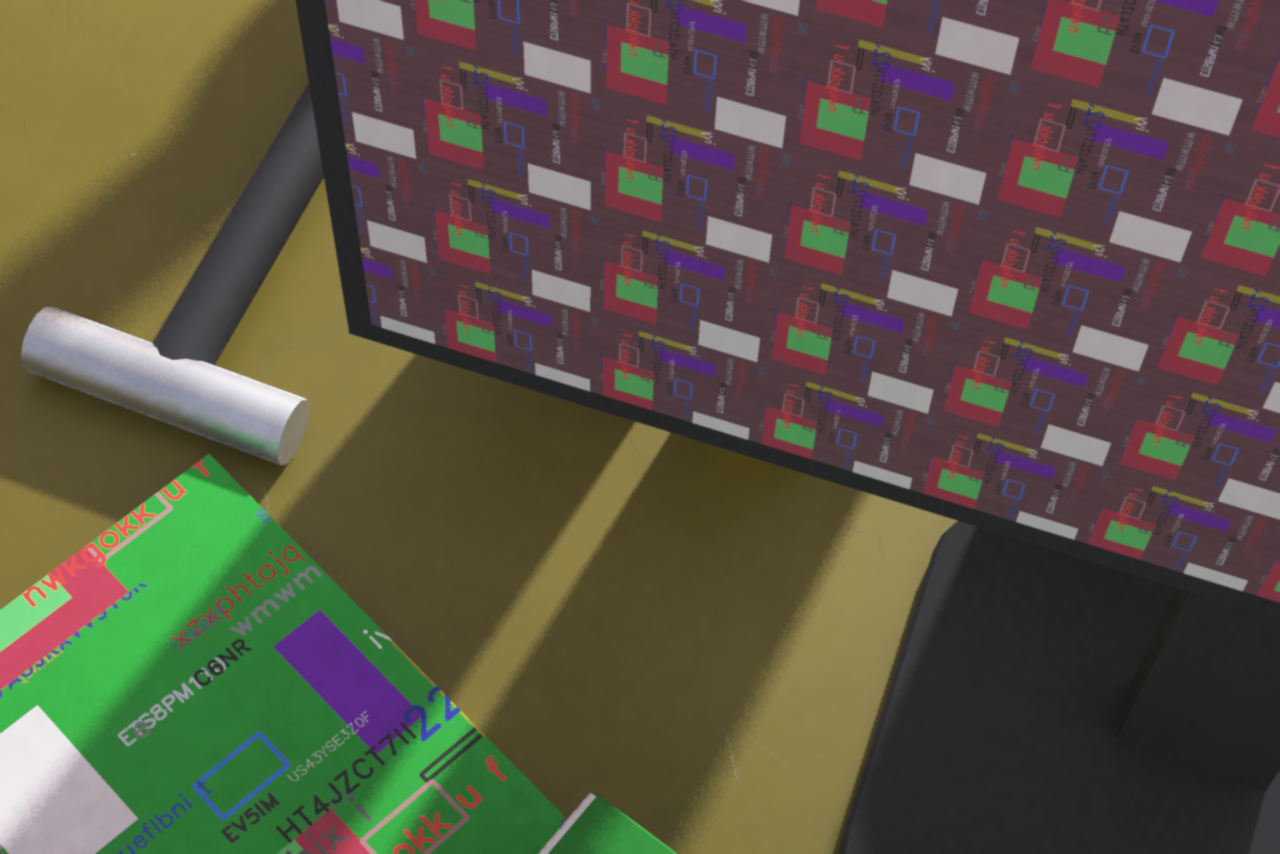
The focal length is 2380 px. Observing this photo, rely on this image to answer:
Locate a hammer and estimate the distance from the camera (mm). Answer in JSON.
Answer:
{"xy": [202, 320], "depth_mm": 921}

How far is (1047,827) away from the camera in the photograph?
0.84m

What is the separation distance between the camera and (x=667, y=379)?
0.73 m

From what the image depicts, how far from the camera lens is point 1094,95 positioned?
555 millimetres

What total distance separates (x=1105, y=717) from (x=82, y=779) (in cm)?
36.6

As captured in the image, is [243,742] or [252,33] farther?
[252,33]

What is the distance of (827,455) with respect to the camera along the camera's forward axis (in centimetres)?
73.3

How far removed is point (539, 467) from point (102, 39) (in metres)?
0.28

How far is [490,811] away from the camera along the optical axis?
2.744 feet

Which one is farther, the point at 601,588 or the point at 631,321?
the point at 601,588

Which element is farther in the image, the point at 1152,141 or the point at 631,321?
the point at 631,321

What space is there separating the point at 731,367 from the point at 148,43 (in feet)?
1.37

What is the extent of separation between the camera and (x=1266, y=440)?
2.127 feet

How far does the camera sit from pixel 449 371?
0.94 m

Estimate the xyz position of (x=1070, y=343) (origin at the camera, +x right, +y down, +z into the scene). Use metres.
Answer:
(0.116, -0.022, 0.641)

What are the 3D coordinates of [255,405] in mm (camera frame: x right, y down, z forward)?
(-145, -8, 901)

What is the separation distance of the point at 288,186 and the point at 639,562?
21.1 centimetres

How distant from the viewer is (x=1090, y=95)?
0.56 meters
